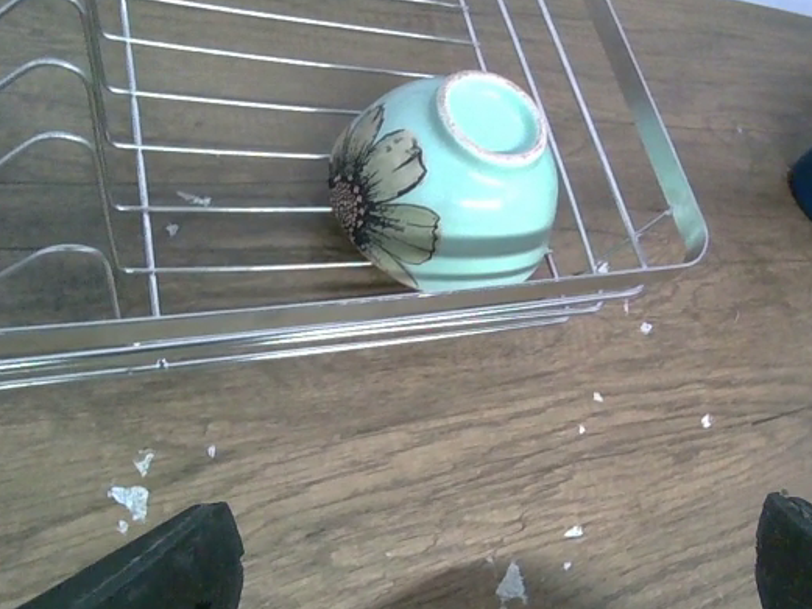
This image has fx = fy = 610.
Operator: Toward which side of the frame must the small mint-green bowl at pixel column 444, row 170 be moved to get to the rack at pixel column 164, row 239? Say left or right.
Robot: left
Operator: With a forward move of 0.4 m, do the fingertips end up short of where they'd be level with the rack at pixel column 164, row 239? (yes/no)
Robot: no
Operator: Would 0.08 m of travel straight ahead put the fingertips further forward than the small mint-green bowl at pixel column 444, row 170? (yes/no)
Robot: no
